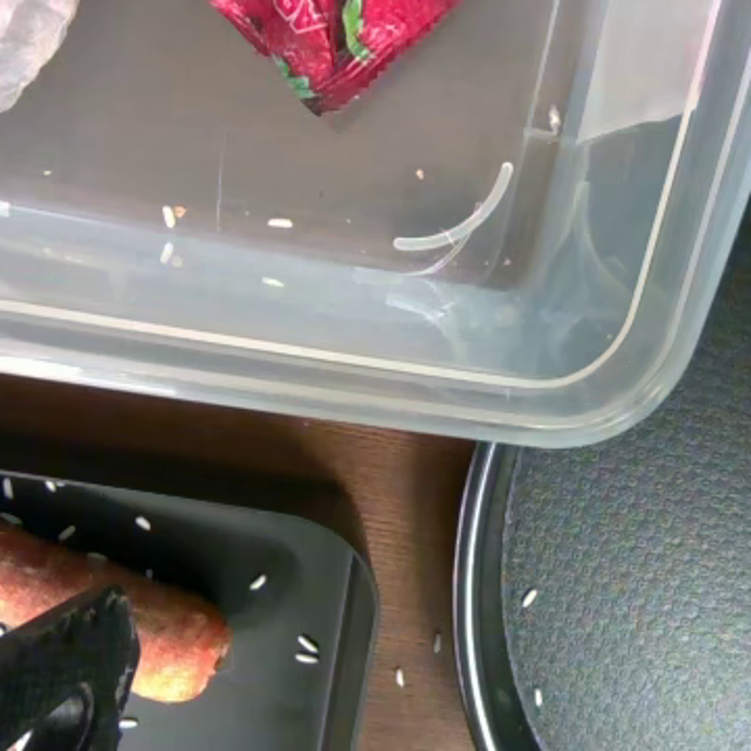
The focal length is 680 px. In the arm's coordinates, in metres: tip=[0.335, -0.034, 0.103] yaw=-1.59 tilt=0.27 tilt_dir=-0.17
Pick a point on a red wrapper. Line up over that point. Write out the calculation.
Red wrapper: pixel (334, 40)
Spot straight below the gripper: (450, 423)
Gap right in the image ≈ -0.028 m
Gap up in the image ≈ 0.101 m
Image right, in the arm's axes = (cos(yaw), sin(yaw)) = (cos(-1.59), sin(-1.59)) = (-0.019, -1.000)
Image up, in the arm's axes = (-sin(yaw), cos(yaw)) = (1.000, -0.019)
Move = gap right × image right + gap up × image up = -0.028 × (-0.019, -1.000) + 0.101 × (1.000, -0.019) = (0.102, 0.026) m
New position = tip + move = (0.335, -0.034) + (0.102, 0.026) = (0.437, -0.008) m
Distance to move = √(0.102² + 0.026²) = 0.105 m
Lined up already (within 0.02 m)? 0.105 ≥ 0.02, so no
